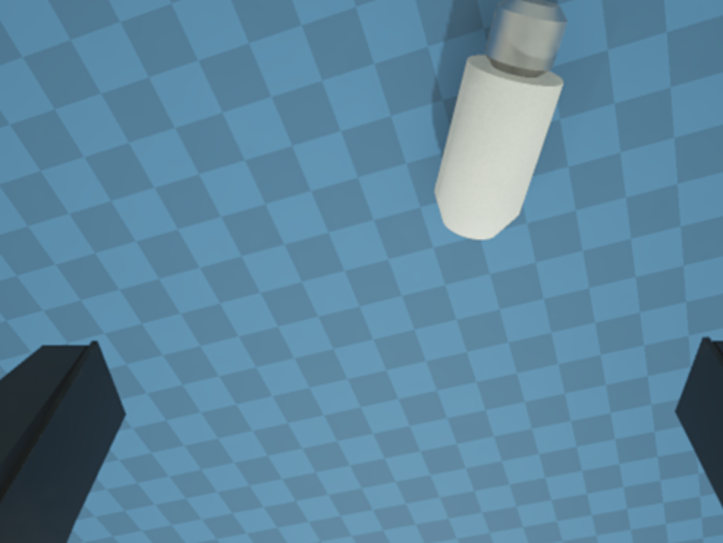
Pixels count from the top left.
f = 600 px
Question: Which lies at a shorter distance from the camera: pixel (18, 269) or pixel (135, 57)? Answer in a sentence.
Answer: Depth-wise, of pixel (18, 269) and pixel (135, 57), the nearer is pixel (135, 57).

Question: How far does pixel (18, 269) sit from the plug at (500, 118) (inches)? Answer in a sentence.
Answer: The vector from the plug at (500, 118) to pixel (18, 269) has a length of 5.5 in.

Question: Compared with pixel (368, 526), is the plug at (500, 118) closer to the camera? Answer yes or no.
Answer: yes

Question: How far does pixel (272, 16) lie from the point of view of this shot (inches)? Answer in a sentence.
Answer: In camera coordinates, pixel (272, 16) has a depth of 5.2 in.

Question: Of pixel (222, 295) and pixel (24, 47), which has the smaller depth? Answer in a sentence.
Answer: Measured from the camera, the closer of pixel (222, 295) and pixel (24, 47) is pixel (24, 47).

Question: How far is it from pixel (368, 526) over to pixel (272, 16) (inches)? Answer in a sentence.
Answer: Going straight from pixel (368, 526) to pixel (272, 16) covers 7.3 in.

